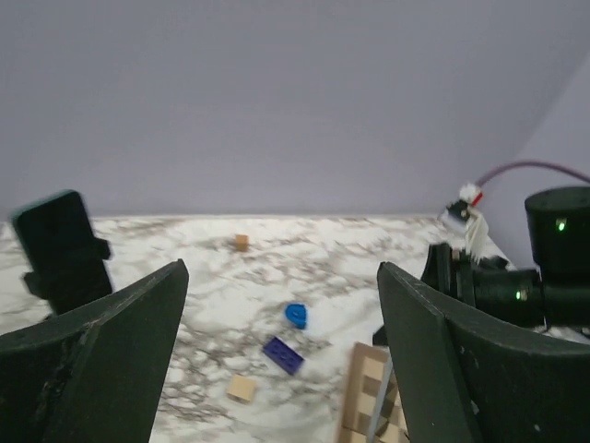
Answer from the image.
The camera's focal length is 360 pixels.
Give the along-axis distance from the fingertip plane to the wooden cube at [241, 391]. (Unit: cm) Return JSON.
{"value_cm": 6.6}
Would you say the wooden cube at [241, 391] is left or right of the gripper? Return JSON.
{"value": "left"}
